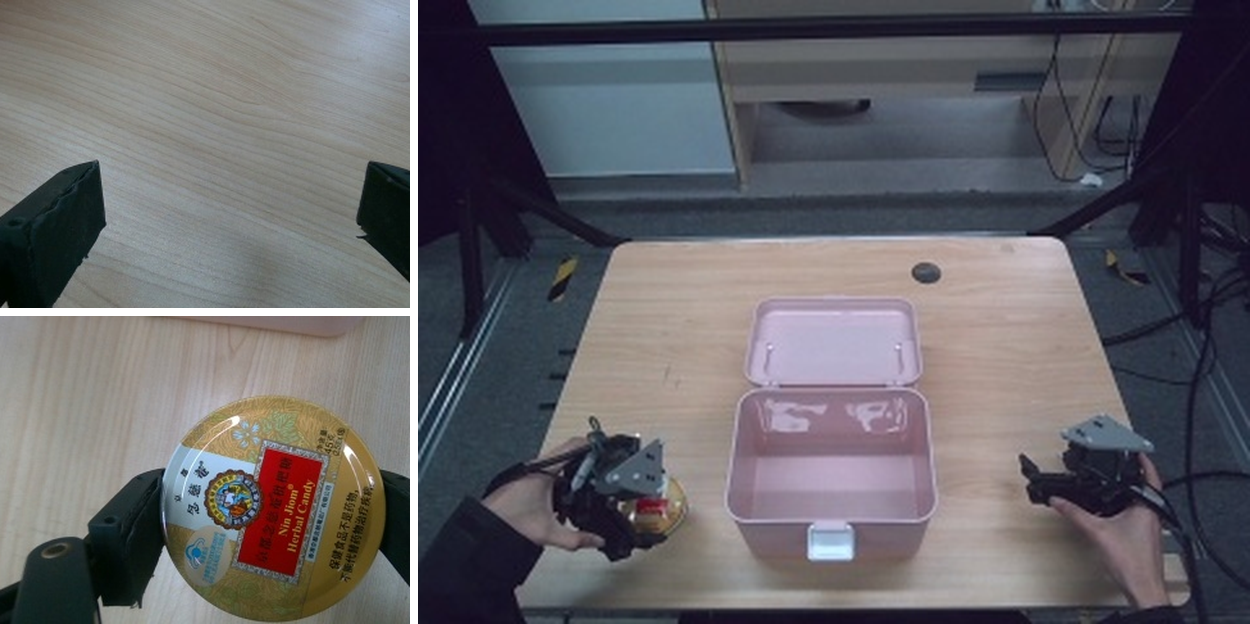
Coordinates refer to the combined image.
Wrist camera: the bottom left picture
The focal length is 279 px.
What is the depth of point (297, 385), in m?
0.166
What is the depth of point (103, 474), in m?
0.178
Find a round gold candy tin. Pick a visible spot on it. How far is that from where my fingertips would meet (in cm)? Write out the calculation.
Where the fingertips would meet: at (260, 488), depth ≈ 11.4 cm
Round gold candy tin: at (274, 507), depth ≈ 8.2 cm
Ahead = object depth - fingertip depth = 8.2 - 11.4 = -3.2 cm
Right of the fingertips ≈ 0.2 cm
Down from the fingertips ≈ 0.4 cm
Straight-line distance = √(ahead² + right² + down²) = √((-3.2)² + 0.2² + 0.4²) = 3.2 cm
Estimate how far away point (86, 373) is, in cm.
18.3
